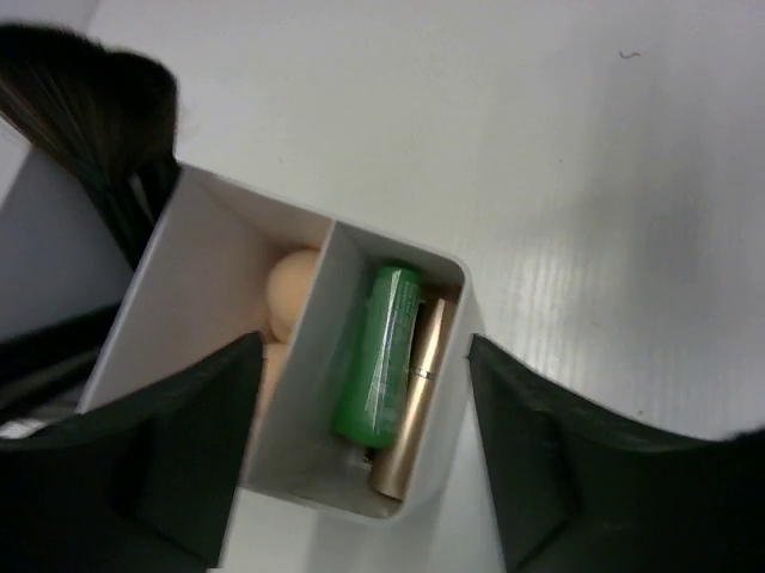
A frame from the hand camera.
<question>How far away from the fingertips is the white three-compartment box located at (195, 297)?</question>
<answer>0.07 m</answer>
<question>How far is the green tube located at (371, 406) from the end of the gripper fingers?</question>
<answer>0.04 m</answer>
<question>Distance of the gold tube located at (395, 462) from the gripper fingertips?</question>
<answer>0.05 m</answer>
